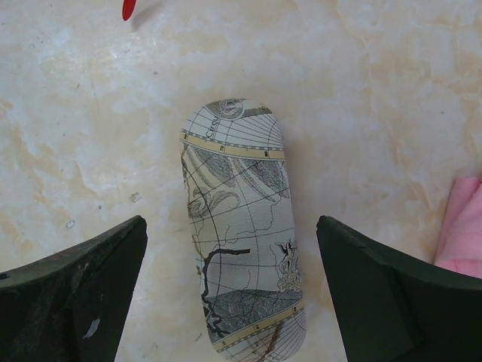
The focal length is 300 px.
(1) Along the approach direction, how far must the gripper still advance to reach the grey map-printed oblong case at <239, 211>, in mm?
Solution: 11 millimetres or so.
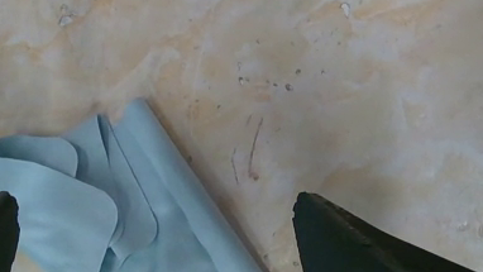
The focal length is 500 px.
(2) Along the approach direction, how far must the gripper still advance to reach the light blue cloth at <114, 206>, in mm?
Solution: 39 millimetres or so.
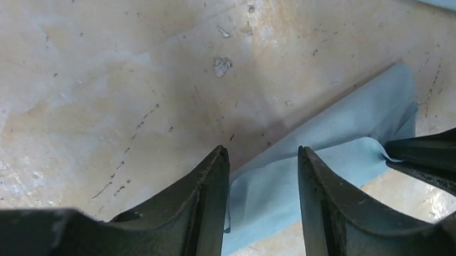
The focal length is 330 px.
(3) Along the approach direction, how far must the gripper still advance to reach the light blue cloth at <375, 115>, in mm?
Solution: 33 millimetres or so.
